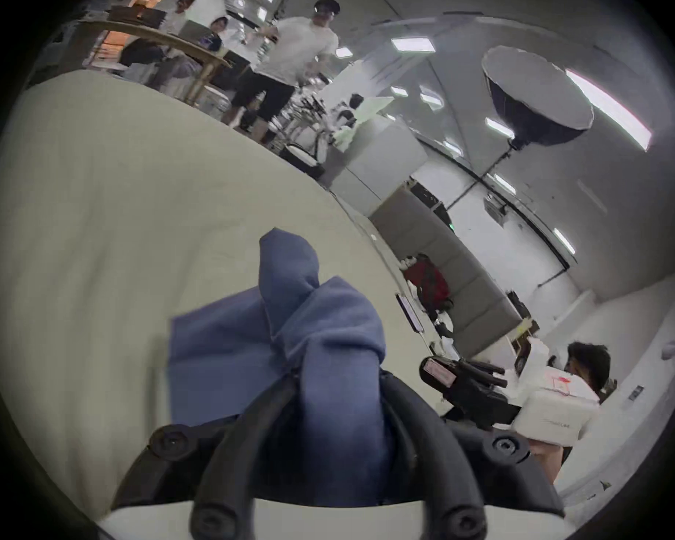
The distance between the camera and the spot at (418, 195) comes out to 4.24 m.
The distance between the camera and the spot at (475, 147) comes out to 5.94 m.
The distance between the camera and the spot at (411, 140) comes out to 2.85 m.
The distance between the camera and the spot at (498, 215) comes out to 5.46 m.
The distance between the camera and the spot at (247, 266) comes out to 0.29 m.
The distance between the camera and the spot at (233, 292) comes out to 0.24 m.
